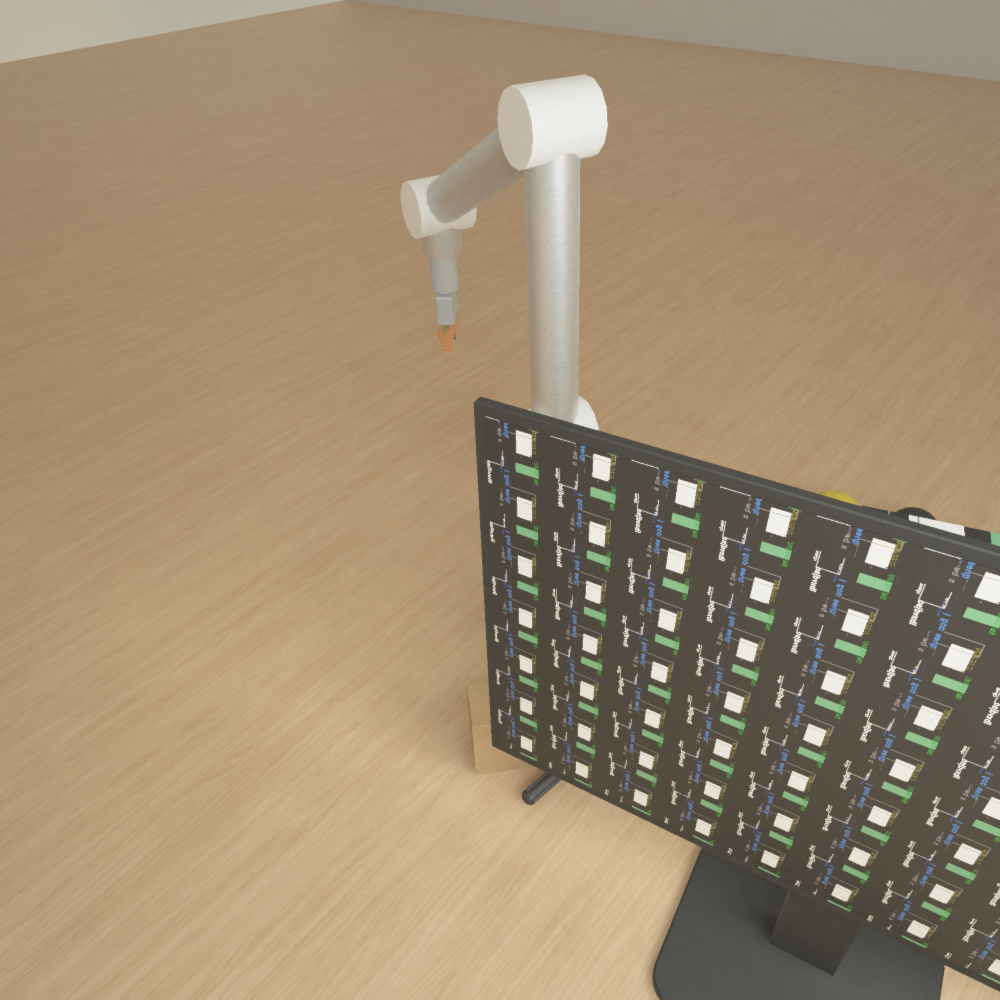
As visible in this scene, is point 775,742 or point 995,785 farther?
point 775,742

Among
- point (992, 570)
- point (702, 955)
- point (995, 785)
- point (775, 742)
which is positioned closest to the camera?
point (992, 570)

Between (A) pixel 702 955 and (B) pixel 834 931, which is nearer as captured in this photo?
(B) pixel 834 931

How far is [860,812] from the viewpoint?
0.562m

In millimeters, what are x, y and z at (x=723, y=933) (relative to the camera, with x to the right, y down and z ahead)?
(201, 390, 741)

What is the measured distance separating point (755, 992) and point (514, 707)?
0.317 metres

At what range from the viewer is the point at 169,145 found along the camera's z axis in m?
2.745

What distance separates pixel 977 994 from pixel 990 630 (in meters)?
0.474

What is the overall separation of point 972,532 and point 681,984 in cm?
48.0

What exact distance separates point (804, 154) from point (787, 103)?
1.972 ft

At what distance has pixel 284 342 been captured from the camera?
1.652 m

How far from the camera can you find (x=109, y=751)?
918 mm

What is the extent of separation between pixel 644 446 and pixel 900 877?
368 millimetres

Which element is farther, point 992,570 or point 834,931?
point 834,931

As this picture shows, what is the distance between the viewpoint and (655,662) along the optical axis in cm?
58.2

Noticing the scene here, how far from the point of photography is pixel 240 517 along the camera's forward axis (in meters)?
1.229

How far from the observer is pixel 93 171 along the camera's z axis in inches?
100.31

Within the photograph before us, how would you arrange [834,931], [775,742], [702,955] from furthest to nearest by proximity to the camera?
[702,955], [834,931], [775,742]

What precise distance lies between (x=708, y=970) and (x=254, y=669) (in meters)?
0.595

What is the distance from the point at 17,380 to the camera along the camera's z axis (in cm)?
156.2

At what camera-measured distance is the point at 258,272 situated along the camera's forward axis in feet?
6.306

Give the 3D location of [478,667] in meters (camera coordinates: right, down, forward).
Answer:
(-0.026, 0.203, 0.997)

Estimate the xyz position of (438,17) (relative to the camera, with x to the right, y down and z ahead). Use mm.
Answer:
(-337, -2646, 4520)
